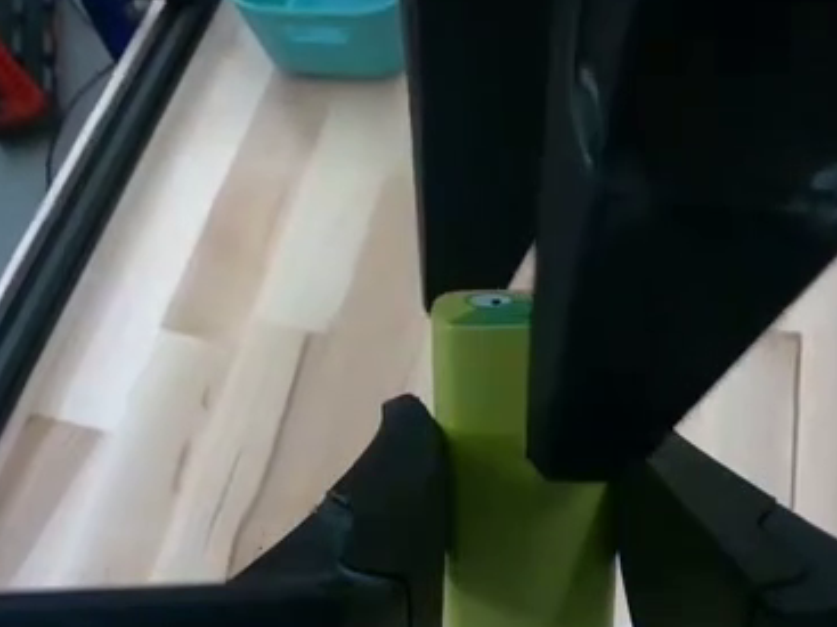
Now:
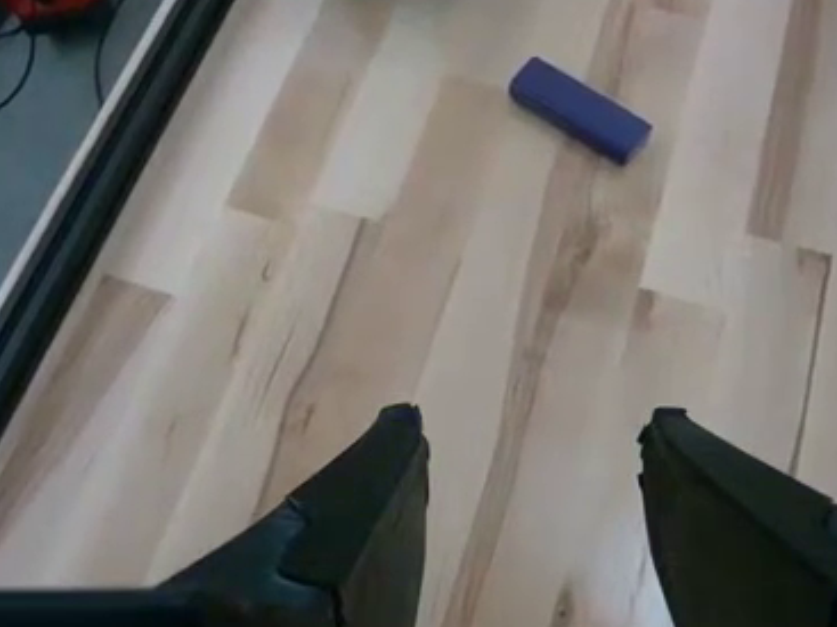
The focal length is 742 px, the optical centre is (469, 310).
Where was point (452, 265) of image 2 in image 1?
[406, 375]
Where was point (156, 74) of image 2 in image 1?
[82, 193]
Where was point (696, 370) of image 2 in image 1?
hidden
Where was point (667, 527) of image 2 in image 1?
on the gripper
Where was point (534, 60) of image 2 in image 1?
hidden
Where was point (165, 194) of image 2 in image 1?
[95, 320]
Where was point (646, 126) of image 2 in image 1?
hidden
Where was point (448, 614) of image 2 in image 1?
out of view
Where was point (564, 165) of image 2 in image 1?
hidden
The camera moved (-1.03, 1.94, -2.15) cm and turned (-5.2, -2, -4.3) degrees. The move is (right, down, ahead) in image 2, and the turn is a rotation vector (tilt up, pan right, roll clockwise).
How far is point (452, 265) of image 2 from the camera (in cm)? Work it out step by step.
In image 1: (406, 375)
Lens distortion: small
Without the rotation = (406, 375) rotated by (5.2, 2, 4.3) degrees = (430, 304)
Shift in y = 304 - 265 = 39 px
Pixels from centre = 304 - 310 = -6 px
Depth = (focal length * move down - pixels from centre * move ahead) / shift = (742 * 1.94 - (-6) * (-2.15)) / 39 = (1439.48 - 12.9) / 39 = 1426.58 / 39 = 36.6 cm
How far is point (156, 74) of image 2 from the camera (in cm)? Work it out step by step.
In image 1: (82, 193)
Lens distortion: small
Without the rotation = (82, 193) rotated by (5.2, 2, 4.3) degrees = (119, 97)
Shift in x = 119 - 156 = -37 px
Pixels from centre = 119 - 469 = -350 px
Depth = (focal length * move right - pixels from centre * move ahead) / shift = (742 * (-1.03) - (-350) * (-2.15)) / (-37) = (-764.26 - 752.5) / (-37) = -1516.76 / (-37) = 41.0 cm
